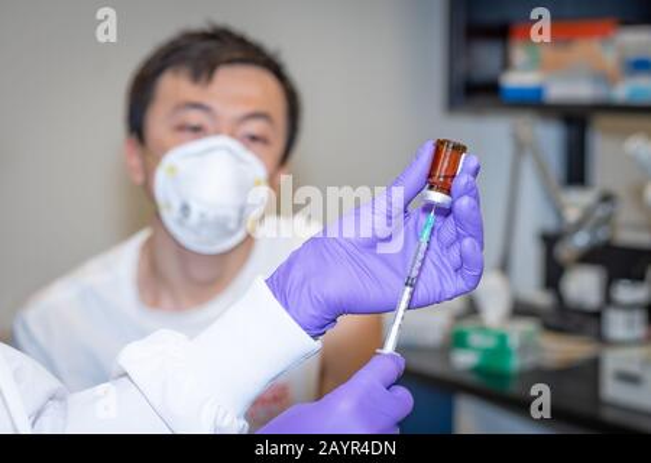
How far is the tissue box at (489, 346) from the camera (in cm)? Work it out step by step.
Edges: (449, 346), (539, 346)
Actual size ≈ 16.6 cm
Size in the image = 539 - 449 = 90 px
Focal length ≈ 960 px
Distance = focal length · actual size / size in the image = 960 · 16.6 / 90 = 177.1 cm
